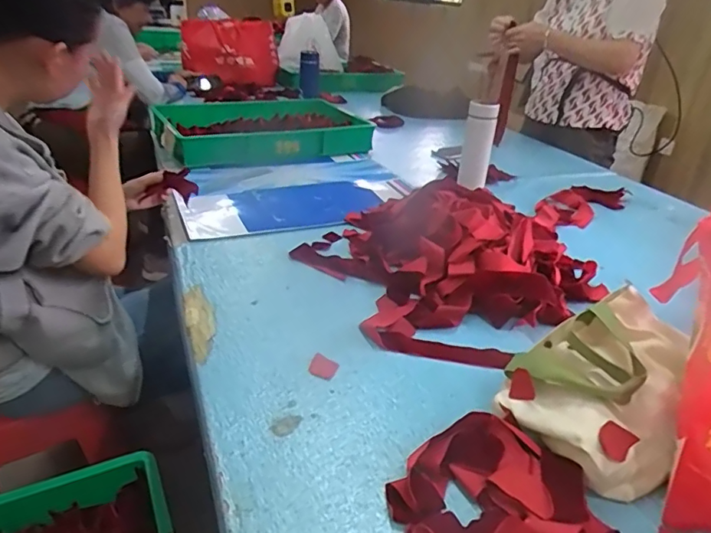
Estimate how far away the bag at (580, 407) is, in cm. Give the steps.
Endpoints: (514, 355), (660, 485)
Real span ≈ 21.5 cm
Apparent span = √((660 − 514)² + (485 − 355)²) = 195 px
Focal length ≈ 520 px
Depth = focal length × real span ÷ apparent span = 520 × 21.5 ÷ 195 = 57.3 cm
